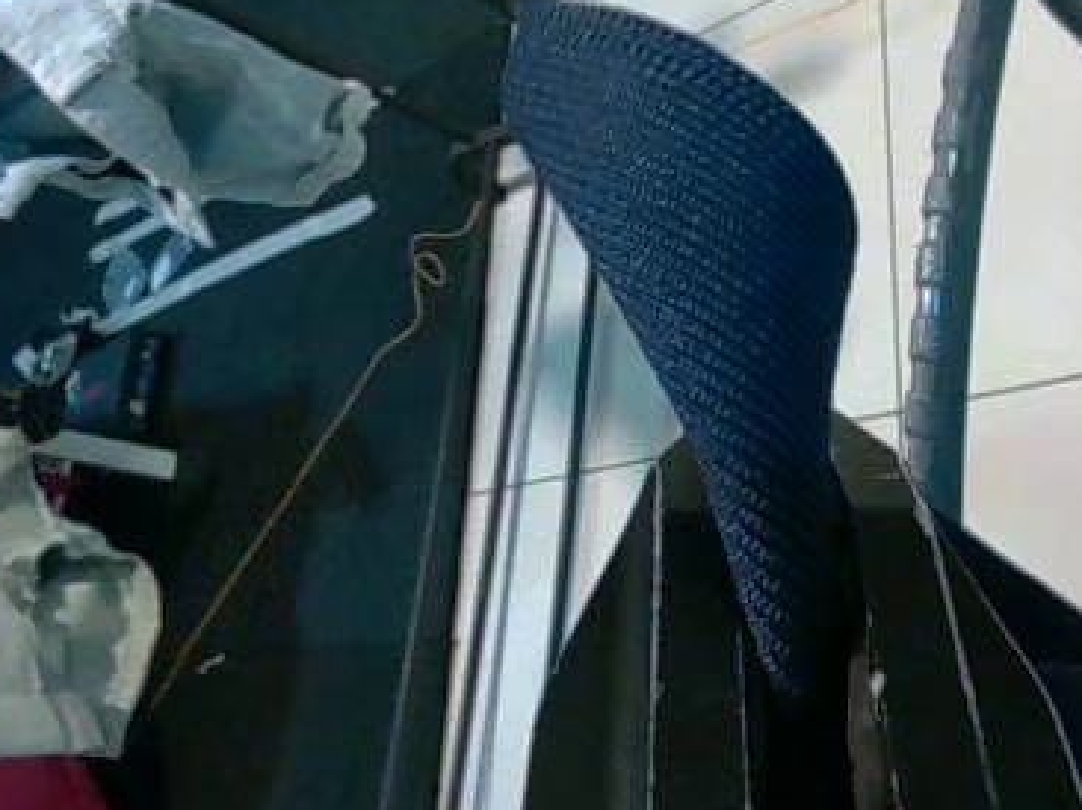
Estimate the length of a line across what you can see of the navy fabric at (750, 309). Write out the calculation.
Actual span ≈ 1.4 cm
Edges: (648, 358), (854, 260)
Apparent span = √((854 - 648)² + (358 - 260)²) = 228 px
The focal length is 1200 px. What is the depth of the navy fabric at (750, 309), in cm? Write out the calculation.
Depth = focal length × actual span / apparent span = 1200 × 1.4 / 228 = 7.4 cm
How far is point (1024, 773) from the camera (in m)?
0.06
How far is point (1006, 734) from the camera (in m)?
0.06
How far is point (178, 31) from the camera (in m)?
0.82
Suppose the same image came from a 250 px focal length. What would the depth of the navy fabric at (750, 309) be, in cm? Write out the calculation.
Depth = focal length × actual span / apparent span = 250 × 1.4 / 228 = 1.5 cm
